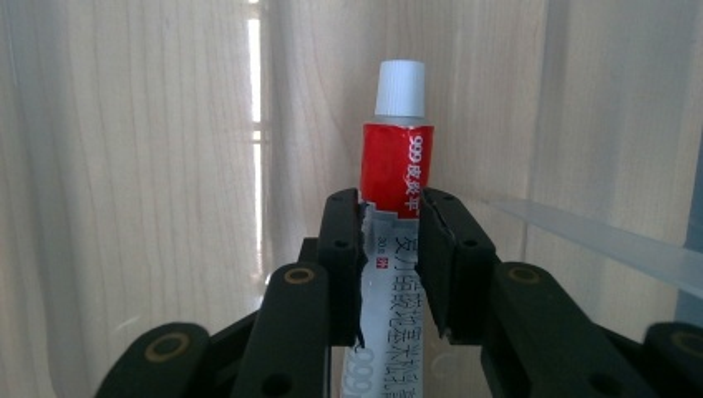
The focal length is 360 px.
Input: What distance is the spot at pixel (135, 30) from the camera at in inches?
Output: 5.0 inches
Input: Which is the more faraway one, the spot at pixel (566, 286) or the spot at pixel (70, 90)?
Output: The spot at pixel (566, 286)
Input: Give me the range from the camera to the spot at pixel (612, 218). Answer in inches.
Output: 5.9 inches
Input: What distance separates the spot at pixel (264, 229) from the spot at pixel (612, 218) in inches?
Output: 5.7 inches
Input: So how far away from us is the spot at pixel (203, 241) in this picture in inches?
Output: 5.6 inches
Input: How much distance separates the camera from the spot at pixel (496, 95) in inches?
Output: 5.5 inches
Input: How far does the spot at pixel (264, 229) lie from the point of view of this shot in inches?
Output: 5.6 inches
